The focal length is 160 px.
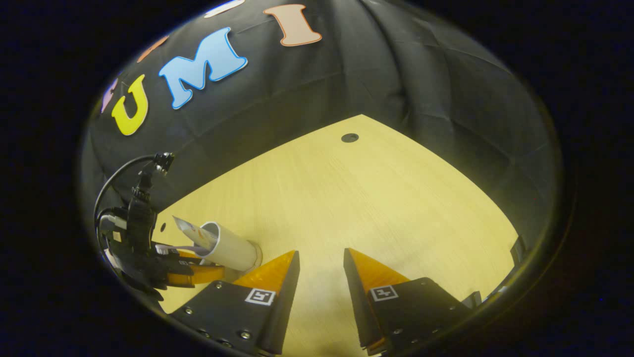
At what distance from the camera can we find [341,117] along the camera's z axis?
596mm

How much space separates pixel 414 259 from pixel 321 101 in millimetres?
609

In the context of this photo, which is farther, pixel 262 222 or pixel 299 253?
pixel 262 222

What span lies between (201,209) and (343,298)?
0.51m

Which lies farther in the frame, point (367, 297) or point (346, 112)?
point (346, 112)

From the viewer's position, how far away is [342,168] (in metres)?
0.38

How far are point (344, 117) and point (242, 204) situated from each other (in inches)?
20.84

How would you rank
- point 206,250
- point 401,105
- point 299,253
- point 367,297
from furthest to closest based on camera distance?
point 401,105, point 299,253, point 206,250, point 367,297

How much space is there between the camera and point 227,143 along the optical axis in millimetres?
528

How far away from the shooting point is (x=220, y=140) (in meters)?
0.51

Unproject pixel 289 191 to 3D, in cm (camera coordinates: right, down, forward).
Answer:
(-6.8, 2.3, 37.6)

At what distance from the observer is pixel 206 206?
0.44m

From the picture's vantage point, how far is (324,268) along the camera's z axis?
0.719ft

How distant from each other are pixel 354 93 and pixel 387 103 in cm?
16.4

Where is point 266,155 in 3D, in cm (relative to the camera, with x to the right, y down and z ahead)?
(-18.7, -11.2, 55.4)

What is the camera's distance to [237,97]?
1.411 feet

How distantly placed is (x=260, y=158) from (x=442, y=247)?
60.2 centimetres

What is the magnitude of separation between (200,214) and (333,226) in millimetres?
438

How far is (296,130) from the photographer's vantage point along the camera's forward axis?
0.58 meters

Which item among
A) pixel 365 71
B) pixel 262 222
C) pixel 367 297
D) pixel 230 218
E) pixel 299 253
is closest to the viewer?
pixel 367 297

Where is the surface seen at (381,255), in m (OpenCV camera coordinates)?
(0.098, 0.127, 0.208)

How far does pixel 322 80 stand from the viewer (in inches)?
18.71
